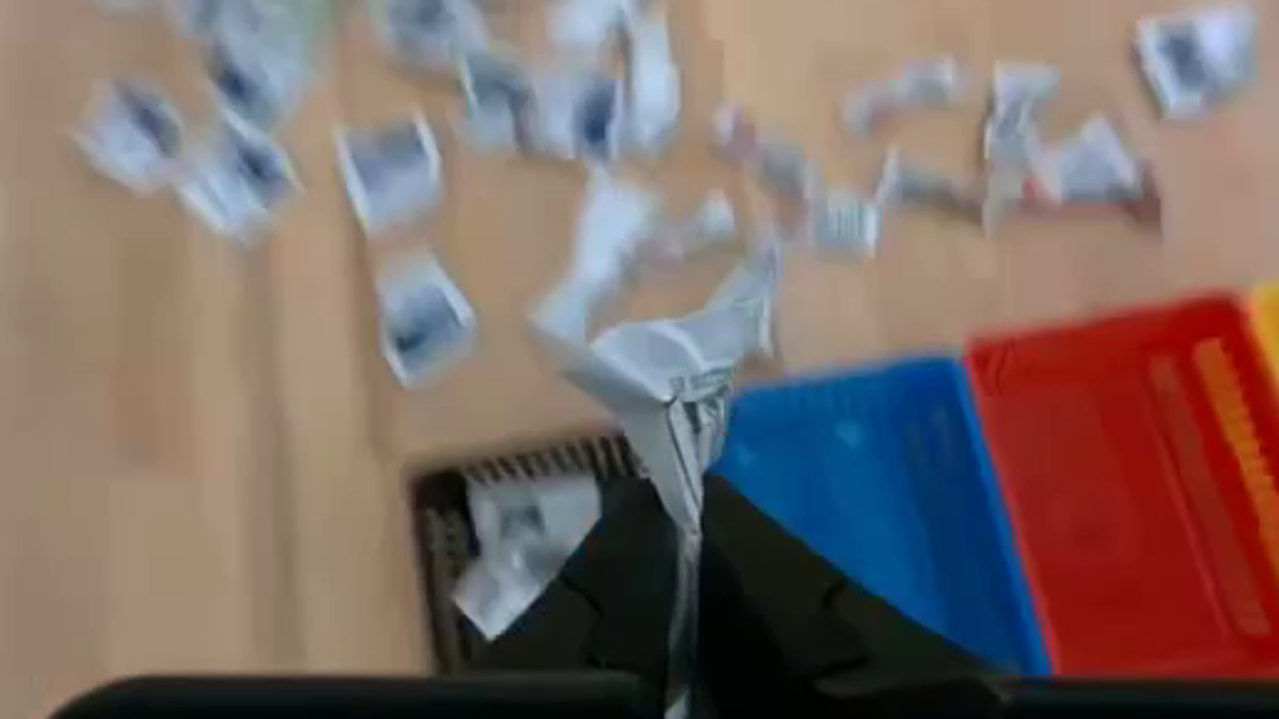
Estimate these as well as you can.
Query: Is the breadth of the white packet located at x=1193, y=45 smaller than 10 centimeters?
Result: yes
Query: Compute the depth of the white packet located at x=1193, y=45 in camera coordinates. Give it in centimeters.
Result: About 39.3 centimeters.
